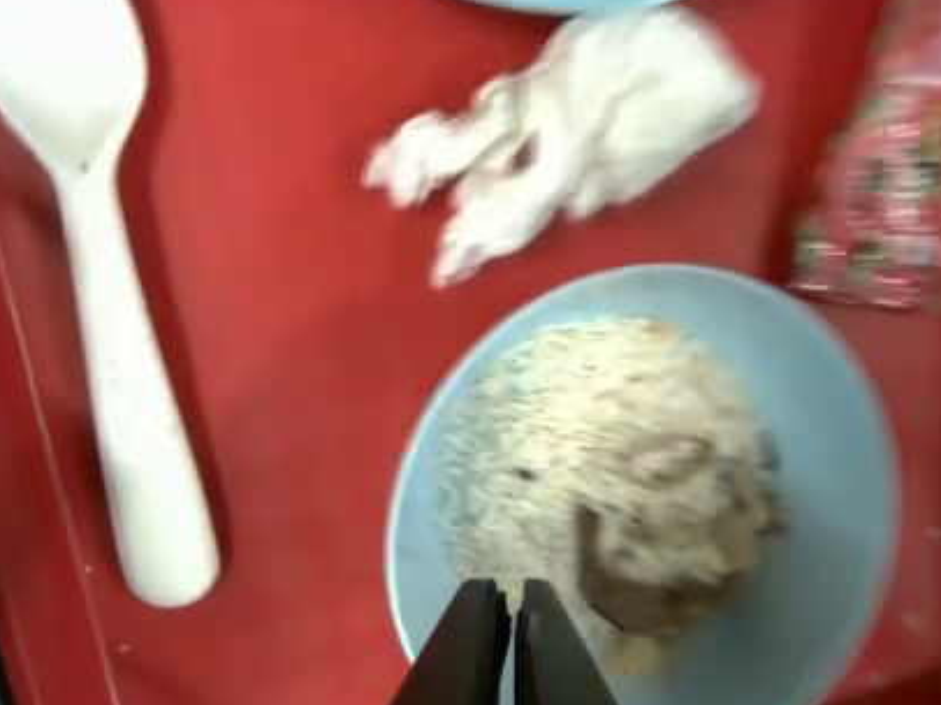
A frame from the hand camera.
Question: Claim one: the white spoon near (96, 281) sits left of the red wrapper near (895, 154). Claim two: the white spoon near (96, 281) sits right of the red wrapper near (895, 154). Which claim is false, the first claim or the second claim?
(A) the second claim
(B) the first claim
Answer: A

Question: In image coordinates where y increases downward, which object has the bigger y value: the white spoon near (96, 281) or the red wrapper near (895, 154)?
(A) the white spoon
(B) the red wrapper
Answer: A

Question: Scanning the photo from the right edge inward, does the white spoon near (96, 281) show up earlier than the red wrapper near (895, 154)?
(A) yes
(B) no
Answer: B

